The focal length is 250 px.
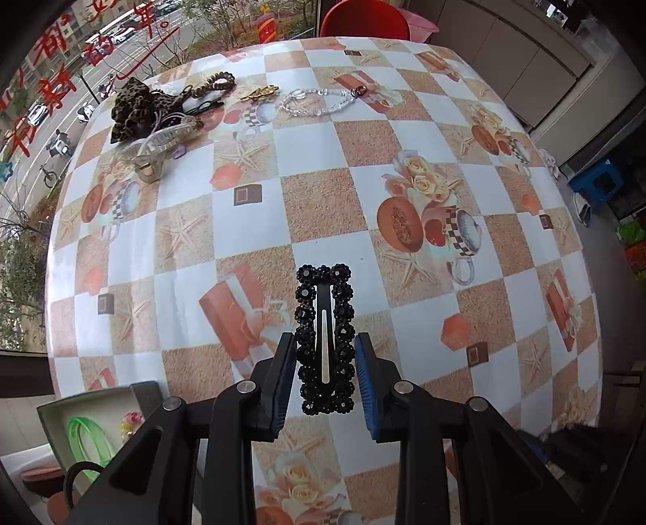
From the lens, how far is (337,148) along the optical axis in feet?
0.73

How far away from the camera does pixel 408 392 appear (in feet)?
0.24

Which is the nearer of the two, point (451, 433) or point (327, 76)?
point (451, 433)

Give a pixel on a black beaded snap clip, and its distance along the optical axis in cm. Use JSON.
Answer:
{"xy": [326, 339], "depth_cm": 12.1}

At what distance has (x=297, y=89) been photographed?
0.24 m

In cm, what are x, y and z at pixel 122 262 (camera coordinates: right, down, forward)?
(-19.8, -1.3, 18.3)

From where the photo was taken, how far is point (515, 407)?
174 millimetres

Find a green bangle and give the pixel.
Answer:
(87, 442)

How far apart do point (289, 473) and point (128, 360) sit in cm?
17.1

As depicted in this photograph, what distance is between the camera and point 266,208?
0.20 metres

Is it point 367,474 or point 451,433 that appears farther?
point 367,474

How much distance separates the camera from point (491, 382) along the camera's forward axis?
180 millimetres

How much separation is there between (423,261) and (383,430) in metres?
0.16

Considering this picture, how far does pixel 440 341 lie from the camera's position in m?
0.19

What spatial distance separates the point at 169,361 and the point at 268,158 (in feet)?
0.67

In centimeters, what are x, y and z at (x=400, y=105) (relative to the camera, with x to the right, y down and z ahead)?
(9.3, -21.3, 24.7)

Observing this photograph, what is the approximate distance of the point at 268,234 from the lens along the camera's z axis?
19.8 centimetres

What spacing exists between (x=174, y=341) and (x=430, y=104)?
1.300 feet

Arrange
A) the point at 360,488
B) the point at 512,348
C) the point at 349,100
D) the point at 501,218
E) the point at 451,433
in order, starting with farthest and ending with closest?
the point at 349,100 → the point at 501,218 → the point at 512,348 → the point at 360,488 → the point at 451,433

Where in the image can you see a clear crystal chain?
(319,101)
